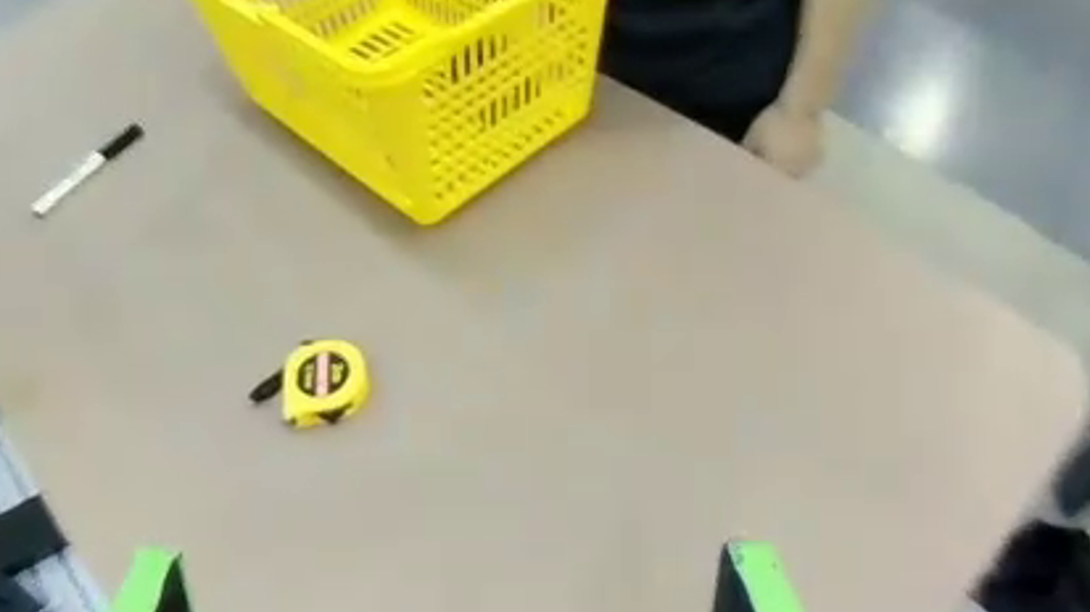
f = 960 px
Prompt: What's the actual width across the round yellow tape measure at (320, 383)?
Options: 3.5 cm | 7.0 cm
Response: 7.0 cm

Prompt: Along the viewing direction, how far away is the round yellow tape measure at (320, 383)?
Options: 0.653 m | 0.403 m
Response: 0.653 m

